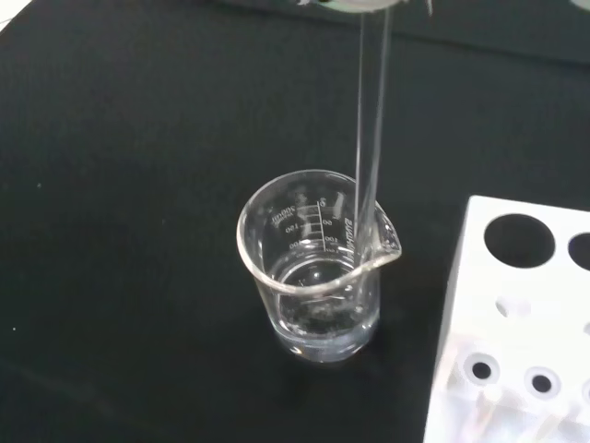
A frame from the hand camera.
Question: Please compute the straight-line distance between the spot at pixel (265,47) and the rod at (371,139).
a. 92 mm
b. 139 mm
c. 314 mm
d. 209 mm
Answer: b

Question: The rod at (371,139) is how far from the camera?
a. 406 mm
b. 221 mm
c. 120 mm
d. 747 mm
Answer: a

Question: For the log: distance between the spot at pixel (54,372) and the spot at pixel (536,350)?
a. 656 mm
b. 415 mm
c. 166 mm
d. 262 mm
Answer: d

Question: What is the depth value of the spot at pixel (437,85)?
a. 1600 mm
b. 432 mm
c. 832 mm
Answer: b

